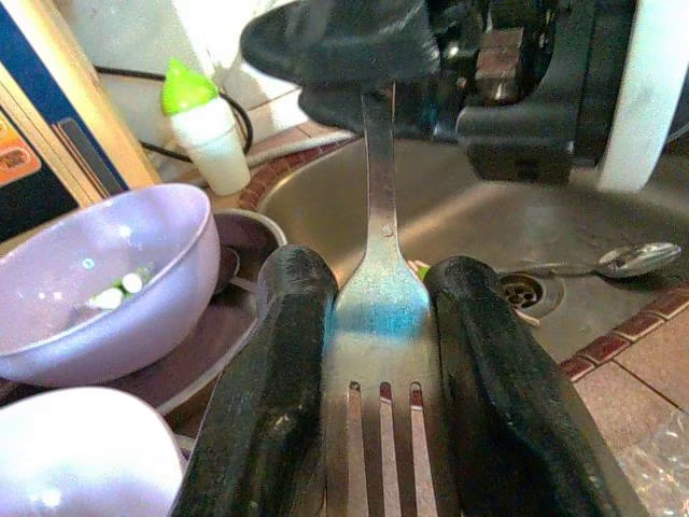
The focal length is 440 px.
So how far away from us is the spot at (10, 299) in this picture? 0.236 m or so.
So how far away from us is the spot at (425, 95) in this picture? 0.124 m or so.
So how far away from us is the spot at (613, 343) in this picture? 0.185 m or so.
